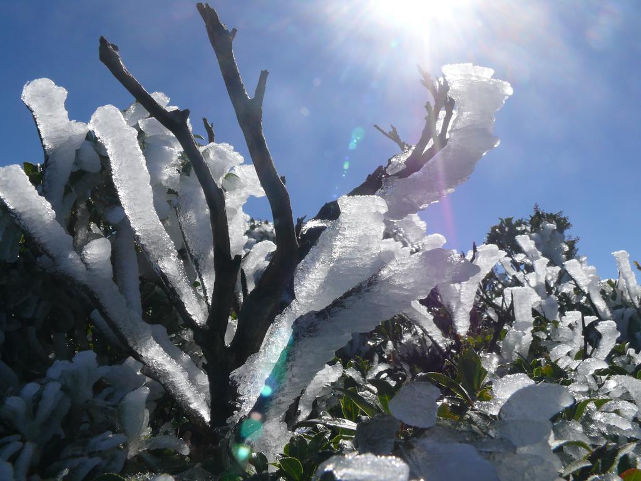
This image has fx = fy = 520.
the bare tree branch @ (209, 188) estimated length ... 0.313 m
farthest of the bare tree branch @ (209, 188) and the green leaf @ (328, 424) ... the bare tree branch
